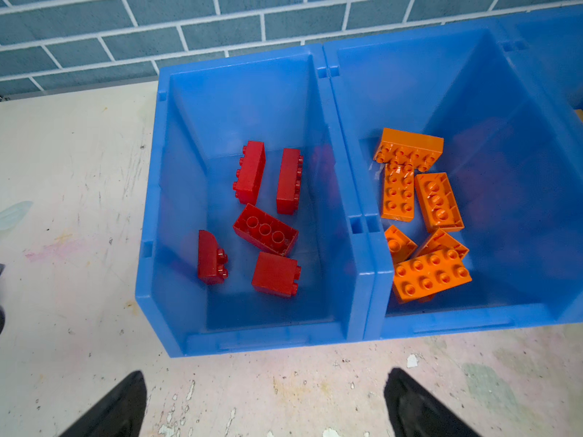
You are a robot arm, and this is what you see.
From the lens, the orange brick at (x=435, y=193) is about 25.9 centimetres away.
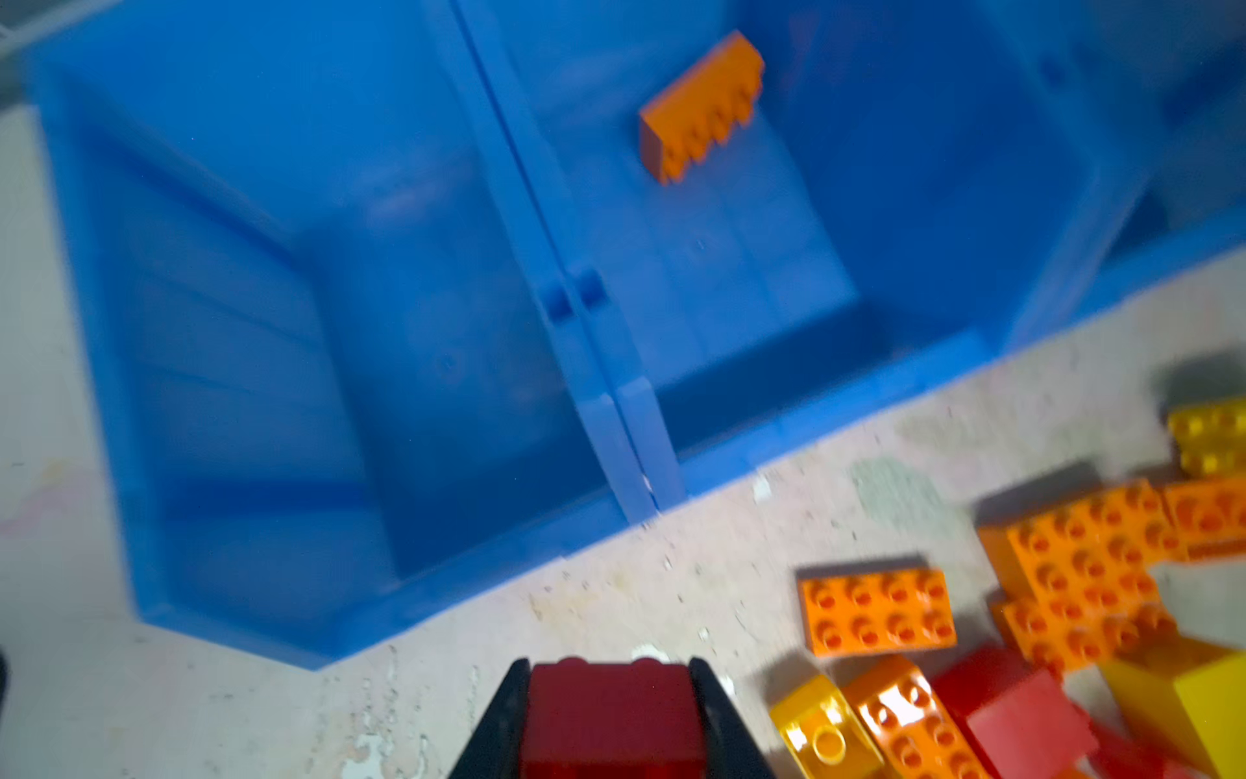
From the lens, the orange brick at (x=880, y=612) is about 19.9 centimetres away.
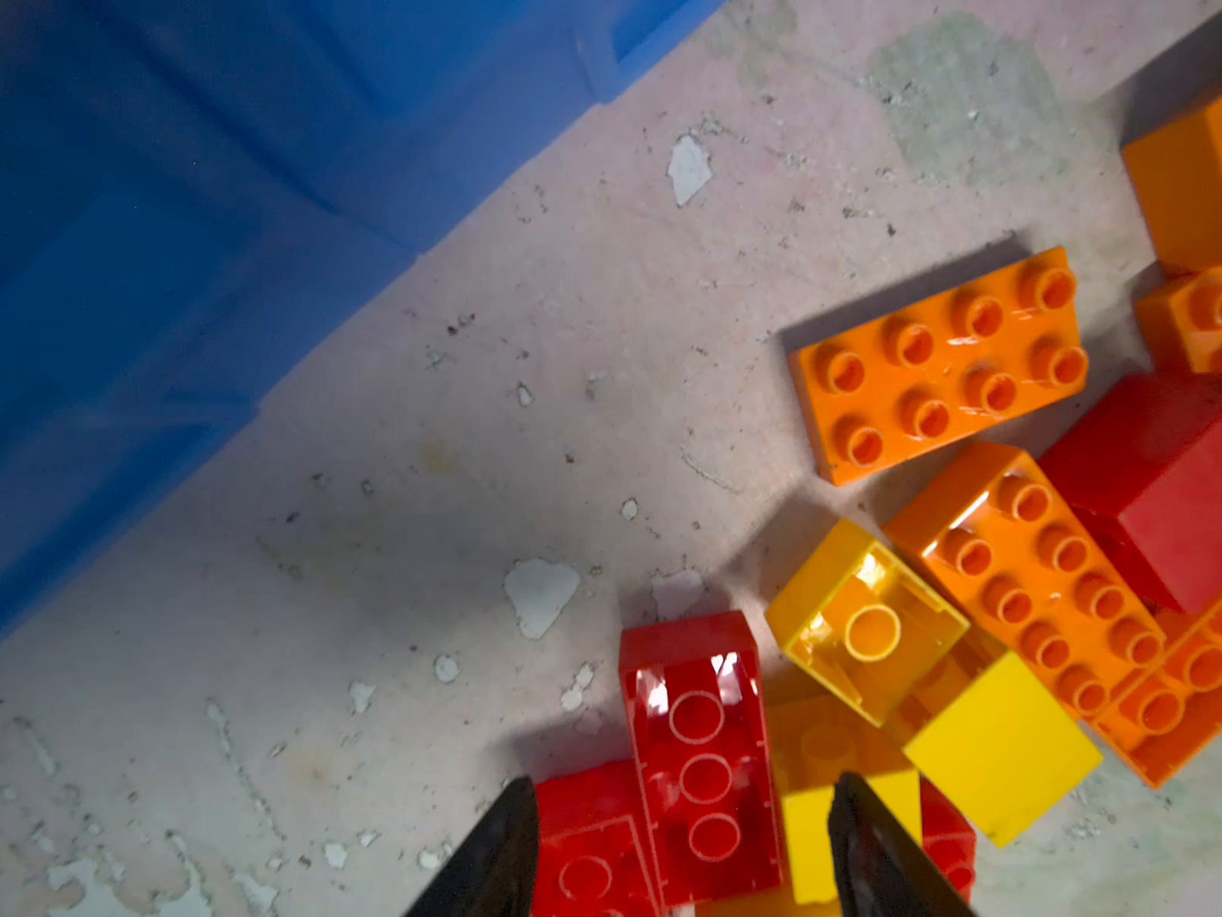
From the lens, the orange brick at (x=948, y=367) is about 11.8 centimetres away.
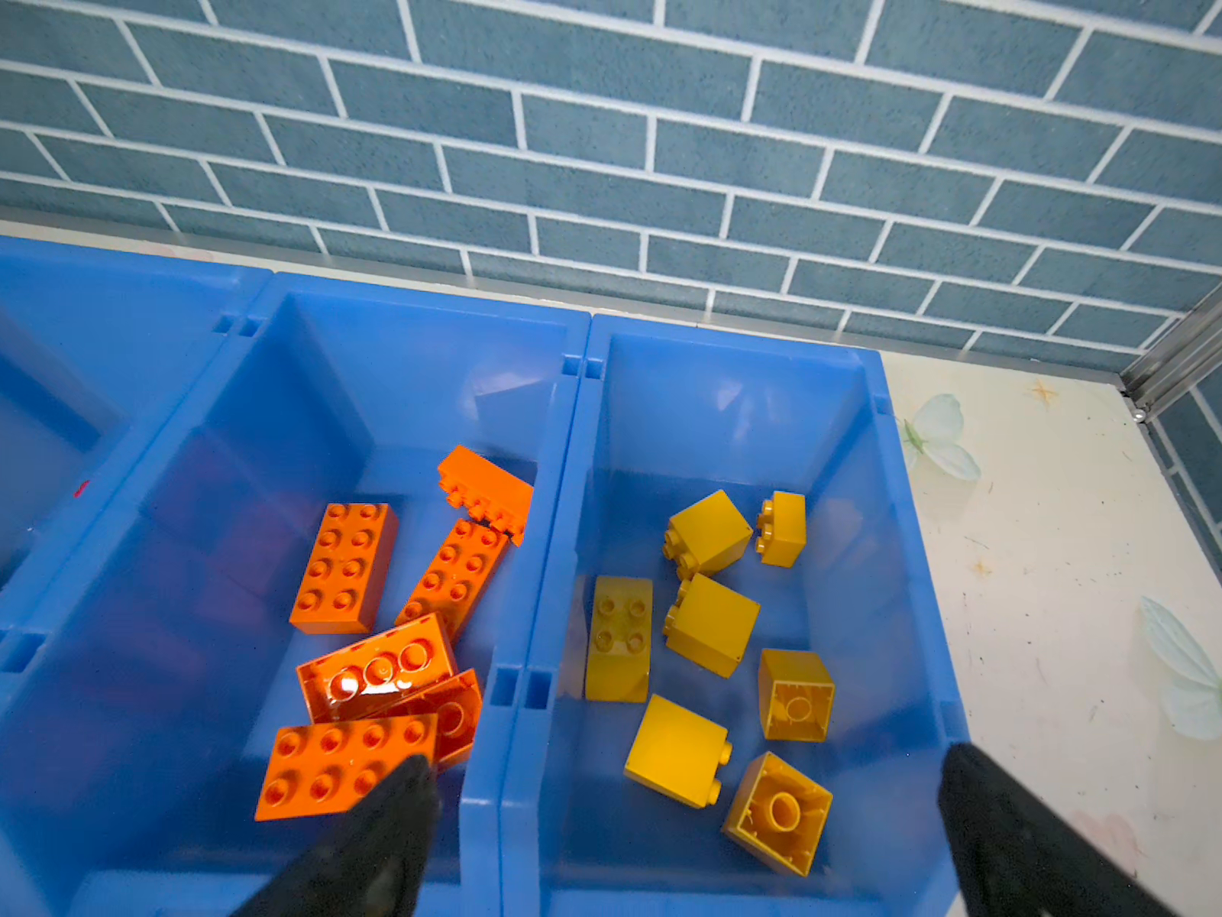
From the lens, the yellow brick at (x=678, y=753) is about 23.7 centimetres away.
